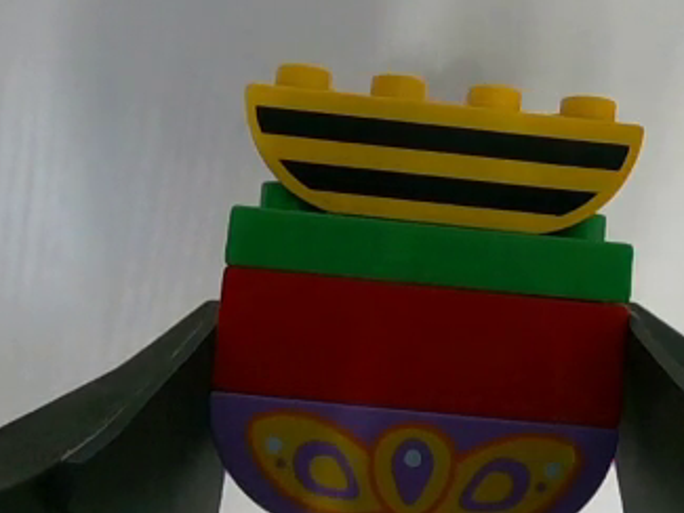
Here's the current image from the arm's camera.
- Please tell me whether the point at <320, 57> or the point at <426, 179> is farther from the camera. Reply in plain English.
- Of the point at <320, 57> and the point at <426, 179>, the one sitting further away is the point at <320, 57>.
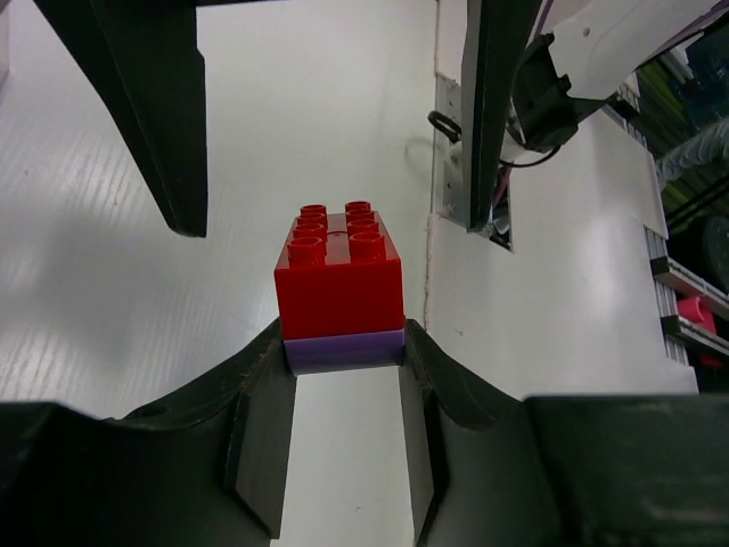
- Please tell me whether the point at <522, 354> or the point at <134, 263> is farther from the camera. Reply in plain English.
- Of the point at <522, 354> and the point at <134, 263>, the one sitting further away is the point at <522, 354>.
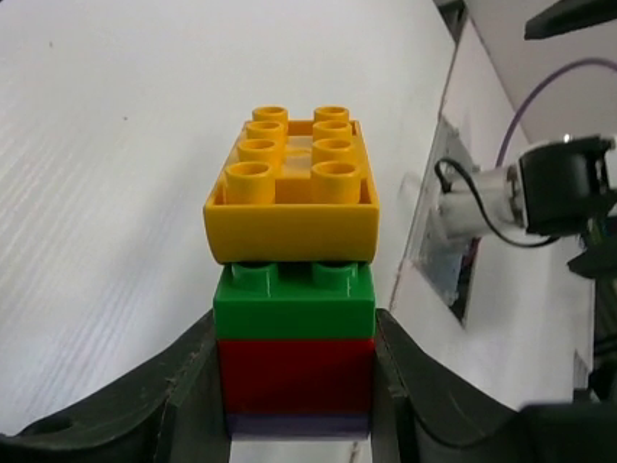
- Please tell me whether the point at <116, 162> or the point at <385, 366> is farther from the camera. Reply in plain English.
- Of the point at <116, 162> and the point at <385, 366>, the one sitting further away is the point at <116, 162>.
